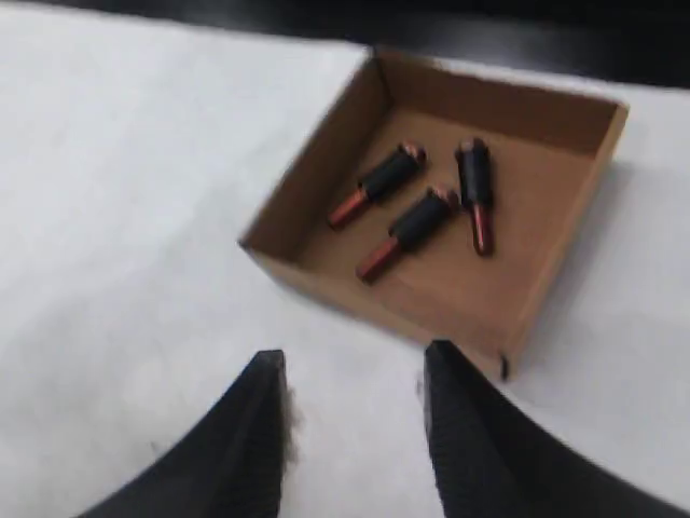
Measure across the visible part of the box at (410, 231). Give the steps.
Real size ≈ 18.2 cm
Edge pixels: (369, 323), (480, 76)
Apparent size = √((480 - 369)² + (323 - 76)²) = 271 px
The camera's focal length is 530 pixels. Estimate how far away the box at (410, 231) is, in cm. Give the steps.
Depth = focal length × real size / apparent size = 530 × 18.2 / 271 = 35.6 cm
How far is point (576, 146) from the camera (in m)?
0.357
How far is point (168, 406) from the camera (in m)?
0.358
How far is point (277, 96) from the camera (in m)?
0.524
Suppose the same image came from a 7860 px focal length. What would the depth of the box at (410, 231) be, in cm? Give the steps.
Depth = focal length × real size / apparent size = 7860 × 18.2 / 271 = 527.9 cm
